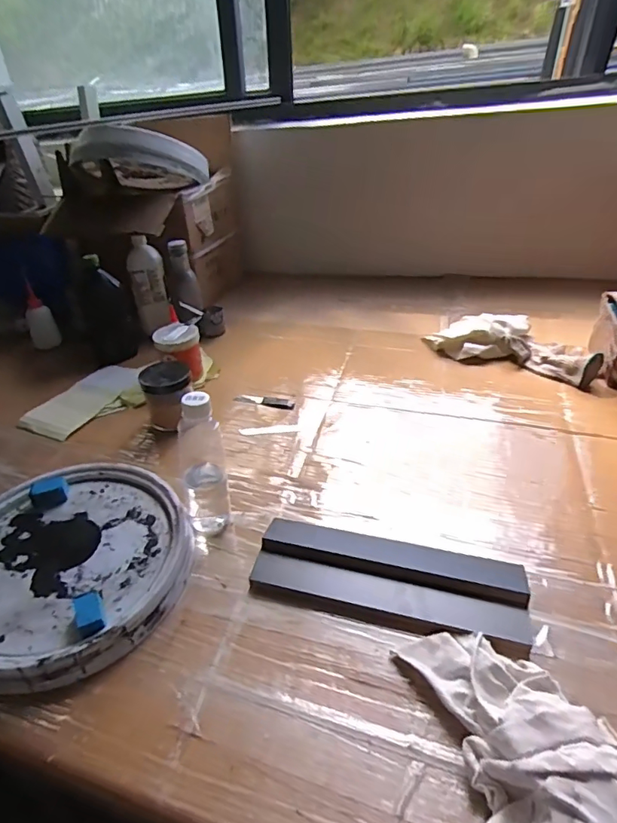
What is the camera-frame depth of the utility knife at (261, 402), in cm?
86.6
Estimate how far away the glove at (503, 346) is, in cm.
92.0
